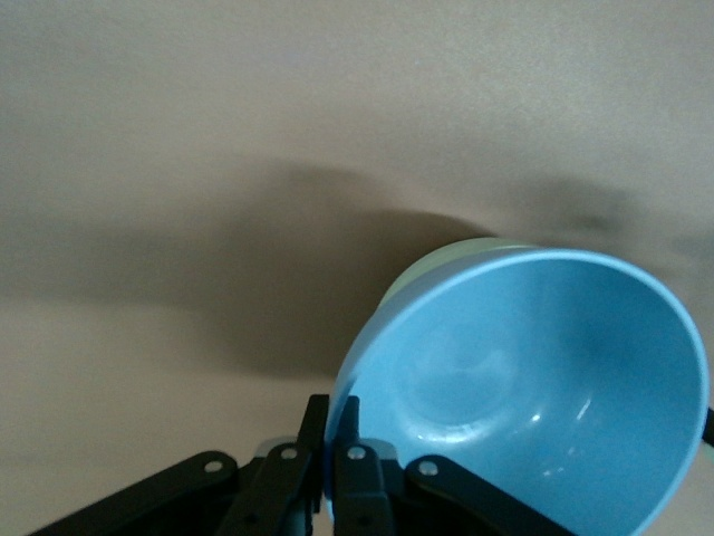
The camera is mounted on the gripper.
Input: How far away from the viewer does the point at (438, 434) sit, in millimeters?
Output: It's 208 millimeters away.
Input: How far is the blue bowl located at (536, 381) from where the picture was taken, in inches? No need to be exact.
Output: 8 inches or so.
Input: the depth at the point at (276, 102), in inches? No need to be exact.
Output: Roughly 8 inches.
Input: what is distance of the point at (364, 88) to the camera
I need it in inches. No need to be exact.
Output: The point at (364, 88) sits about 8 inches away.
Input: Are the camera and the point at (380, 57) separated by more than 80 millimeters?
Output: yes
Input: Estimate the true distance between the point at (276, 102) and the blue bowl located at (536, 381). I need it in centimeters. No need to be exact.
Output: About 18 centimeters.
